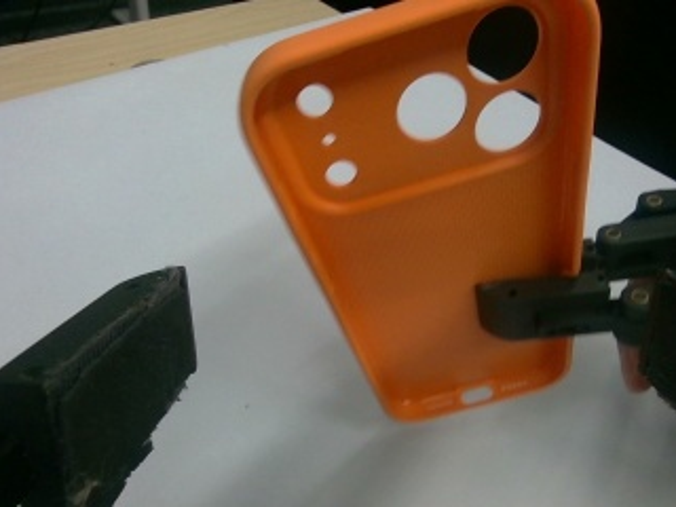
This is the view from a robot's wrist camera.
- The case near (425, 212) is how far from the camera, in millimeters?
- 124 mm
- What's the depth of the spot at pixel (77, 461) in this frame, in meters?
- 0.061 m
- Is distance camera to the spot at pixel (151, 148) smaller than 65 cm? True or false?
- true
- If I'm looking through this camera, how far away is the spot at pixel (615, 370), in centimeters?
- 24.2 cm
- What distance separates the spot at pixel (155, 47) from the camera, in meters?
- 0.404 m
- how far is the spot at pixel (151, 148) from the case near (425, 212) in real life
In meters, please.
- 0.221 m
